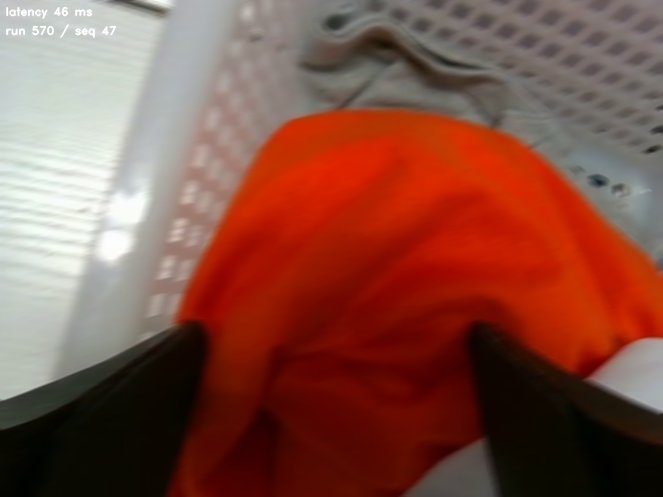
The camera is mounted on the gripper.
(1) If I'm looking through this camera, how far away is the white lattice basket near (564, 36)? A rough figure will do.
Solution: roughly 197 mm
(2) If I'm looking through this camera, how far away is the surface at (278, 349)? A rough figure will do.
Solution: roughly 132 mm
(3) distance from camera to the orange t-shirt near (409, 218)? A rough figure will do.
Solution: roughly 136 mm
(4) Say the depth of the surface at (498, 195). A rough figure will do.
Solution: roughly 142 mm
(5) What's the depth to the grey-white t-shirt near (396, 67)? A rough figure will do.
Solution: roughly 215 mm
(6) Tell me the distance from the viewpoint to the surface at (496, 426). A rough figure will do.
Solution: roughly 119 mm
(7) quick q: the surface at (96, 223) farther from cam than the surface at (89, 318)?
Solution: yes
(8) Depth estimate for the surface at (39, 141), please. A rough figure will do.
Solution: roughly 214 mm
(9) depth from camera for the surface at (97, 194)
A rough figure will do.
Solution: roughly 218 mm
